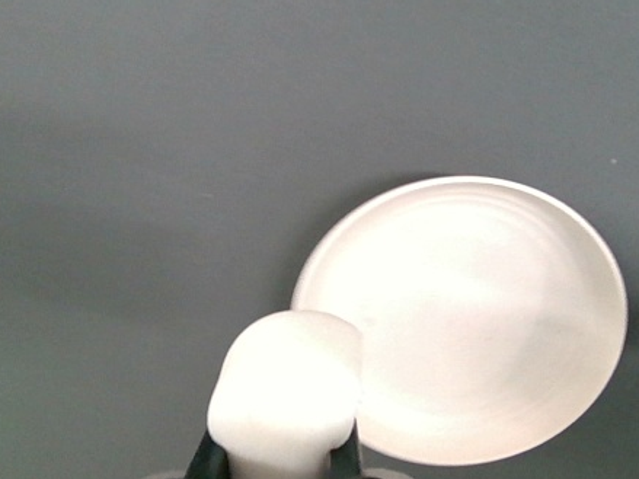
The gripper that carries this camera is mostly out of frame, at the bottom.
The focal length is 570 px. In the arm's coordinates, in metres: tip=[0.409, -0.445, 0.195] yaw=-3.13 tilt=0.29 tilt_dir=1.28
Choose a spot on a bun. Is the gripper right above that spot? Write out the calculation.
Bun: at (283, 414)
Going straight down, the gripper lands at: (284, 472)
Offset right in the picture ~ 0.003 m
Offset up in the picture ~ 0.033 m
Picture right, in the arm's axes = (cos(yaw), sin(yaw)) = (cos(-3.13), sin(-3.13)) = (-1.000, -0.012)
Picture up, in the arm's axes = (-sin(yaw), cos(yaw)) = (0.012, -1.000)
Move = offset right * picture right + offset up * picture up = 0.003 * (-1.000, -0.012) + 0.033 * (0.012, -1.000) = (-0.003, -0.033) m
Goal = tip + move = (0.409, -0.445) + (-0.003, -0.033) = (0.406, -0.478) m
Length of the move = sqrt((-0.003)**2 + (-0.033)**2) = 0.033 m
Lined up (within 0.02 m)? 0.033 >= 0.02, so no
